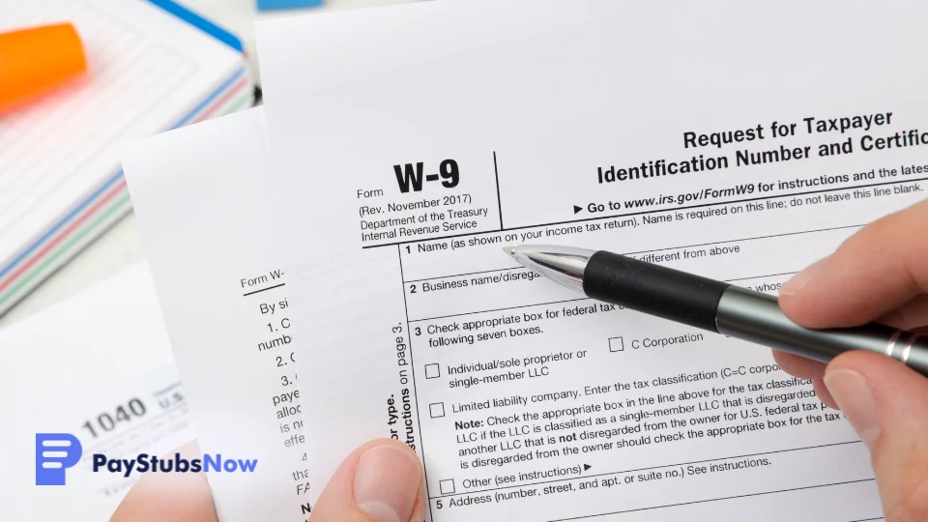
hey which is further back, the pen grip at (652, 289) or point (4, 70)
The farther one is point (4, 70).
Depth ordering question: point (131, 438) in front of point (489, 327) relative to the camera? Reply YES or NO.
NO.
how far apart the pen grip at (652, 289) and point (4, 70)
They're about 21.2 cm apart.
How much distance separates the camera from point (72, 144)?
It's roughly 32.5 cm from the lens.
